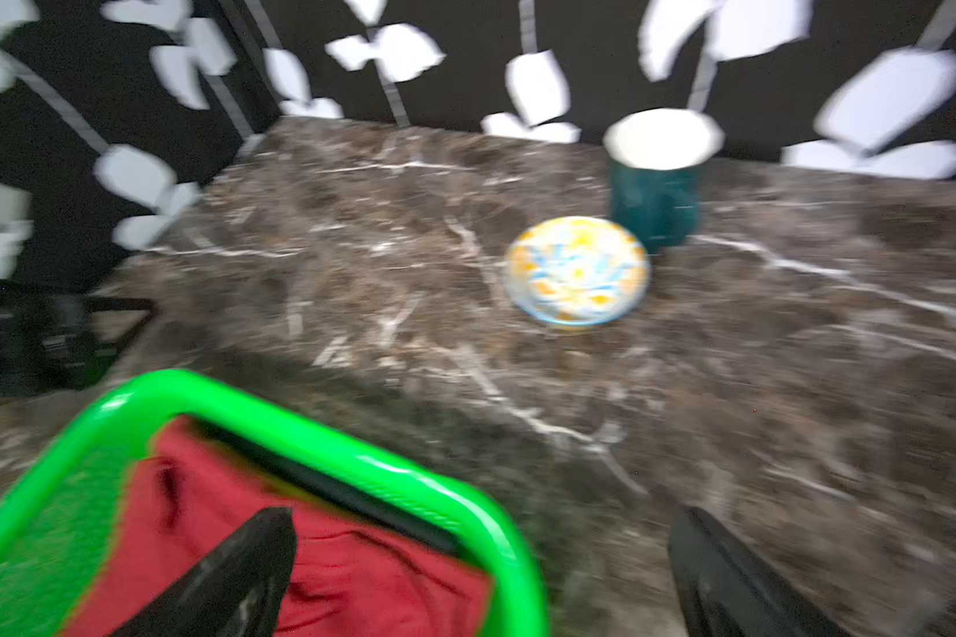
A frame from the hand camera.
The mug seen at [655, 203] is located 31.8 centimeters from the end effector's fingertips.
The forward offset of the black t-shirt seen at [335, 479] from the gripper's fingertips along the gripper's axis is 11.6 centimeters.
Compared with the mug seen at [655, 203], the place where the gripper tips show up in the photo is lower.
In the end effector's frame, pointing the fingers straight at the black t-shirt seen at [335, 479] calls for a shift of 9.4 centimeters left and 12.6 centimeters down.
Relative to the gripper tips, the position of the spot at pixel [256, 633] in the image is lower.
